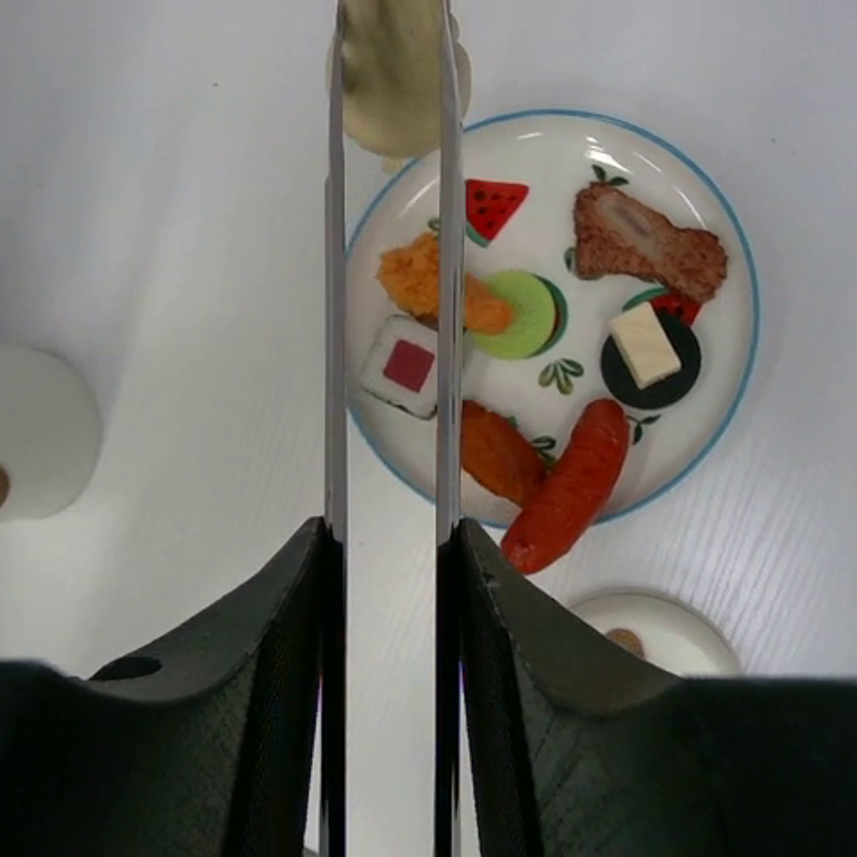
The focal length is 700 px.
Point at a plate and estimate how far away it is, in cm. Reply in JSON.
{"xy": [549, 152], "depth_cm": 34.8}
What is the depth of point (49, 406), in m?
0.38
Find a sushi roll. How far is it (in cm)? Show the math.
Location: (399, 375)
Edge pixels: (390, 404), (428, 329)
Size in pixels = √((428 − 390)² + (404 − 329)²) = 84 px
Real size ≈ 4.1 cm
Distance = focal length × real size ÷ size in pixels = 700 × 4.1 ÷ 84 = 34.2 cm
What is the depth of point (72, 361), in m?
0.42
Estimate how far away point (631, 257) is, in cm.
33.5
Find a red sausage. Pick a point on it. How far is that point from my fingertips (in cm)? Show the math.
Where the fingertips would meet: pixel (391, 529), depth ≈ 14.9 cm
Red sausage: pixel (549, 525), depth ≈ 31.2 cm
Ahead = object depth − fingertip depth = 31.2 − 14.9 = 16.3 cm
Right of the fingertips ≈ 6.6 cm
Down from the fingertips ≈ 2.0 cm
Distance = √(ahead² + right² + down²) = √(16.3² + 6.6² + 2.0²) = 17.7 cm
